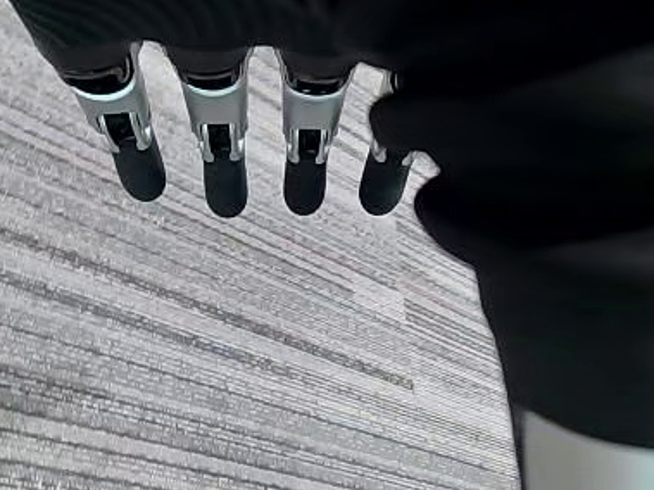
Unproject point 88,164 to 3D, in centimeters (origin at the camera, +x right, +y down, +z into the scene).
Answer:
(-15.4, -5.2, 34.3)

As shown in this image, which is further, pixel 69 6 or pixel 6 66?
pixel 6 66

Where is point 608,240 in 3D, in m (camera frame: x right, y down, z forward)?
(0.026, 0.000, 0.055)

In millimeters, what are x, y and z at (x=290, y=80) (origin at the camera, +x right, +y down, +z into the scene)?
(-10, -42, 146)

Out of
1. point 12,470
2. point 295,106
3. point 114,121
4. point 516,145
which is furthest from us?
point 12,470

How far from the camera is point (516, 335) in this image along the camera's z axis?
68mm

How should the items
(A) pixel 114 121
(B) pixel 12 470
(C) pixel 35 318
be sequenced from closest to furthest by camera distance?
(A) pixel 114 121, (B) pixel 12 470, (C) pixel 35 318

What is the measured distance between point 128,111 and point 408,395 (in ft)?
1.21

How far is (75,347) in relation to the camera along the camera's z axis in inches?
10.77

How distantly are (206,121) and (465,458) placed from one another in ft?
1.29

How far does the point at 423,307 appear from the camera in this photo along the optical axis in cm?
52.0

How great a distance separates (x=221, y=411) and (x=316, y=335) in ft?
0.36

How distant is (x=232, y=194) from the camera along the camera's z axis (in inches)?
7.60

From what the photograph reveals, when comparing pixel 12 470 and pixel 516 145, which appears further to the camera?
pixel 12 470

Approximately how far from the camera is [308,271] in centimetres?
43.5

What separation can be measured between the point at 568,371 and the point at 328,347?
1.147ft

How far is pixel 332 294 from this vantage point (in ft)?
1.45

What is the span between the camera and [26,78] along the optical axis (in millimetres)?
343

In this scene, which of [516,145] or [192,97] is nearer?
[516,145]

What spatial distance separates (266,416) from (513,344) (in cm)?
29.0

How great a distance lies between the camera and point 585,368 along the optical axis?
0.06m

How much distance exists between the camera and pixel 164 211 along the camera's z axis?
0.37m

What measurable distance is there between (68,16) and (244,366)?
292 millimetres
